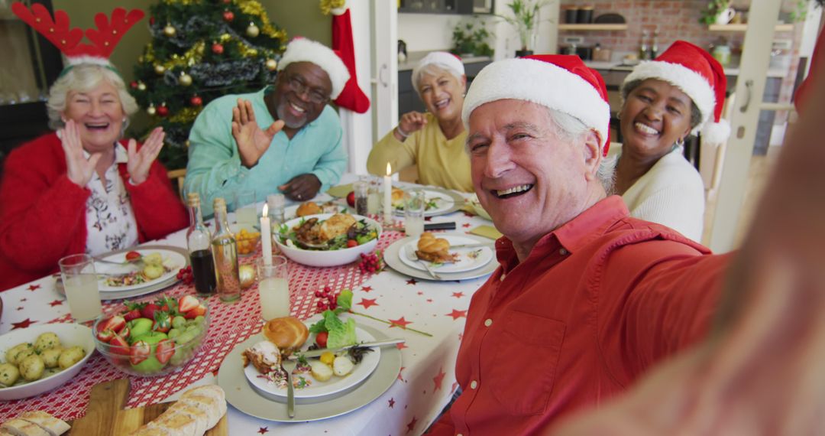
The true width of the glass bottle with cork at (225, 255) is 53 mm.
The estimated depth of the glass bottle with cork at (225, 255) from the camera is 1395 mm.
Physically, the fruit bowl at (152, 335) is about 204 mm in length.
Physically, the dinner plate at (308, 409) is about 282 mm in length.
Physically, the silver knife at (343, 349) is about 214 mm in length.
